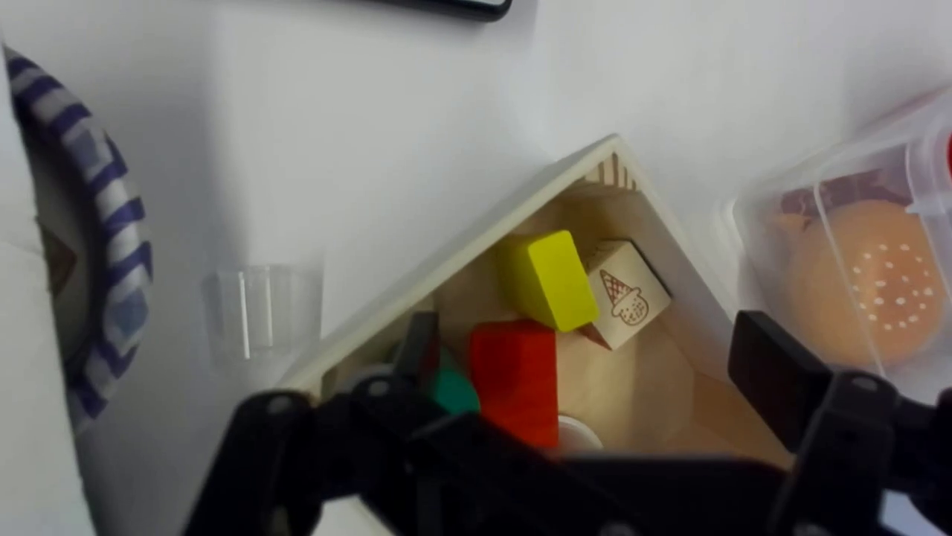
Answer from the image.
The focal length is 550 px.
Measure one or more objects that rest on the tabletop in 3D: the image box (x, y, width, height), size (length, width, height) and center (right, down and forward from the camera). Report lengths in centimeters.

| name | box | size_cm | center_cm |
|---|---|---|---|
| clear plastic piece | [202, 265, 119, 101] | [4.2, 3.6, 1.8] | [-8.2, 1.8, 20.6] |

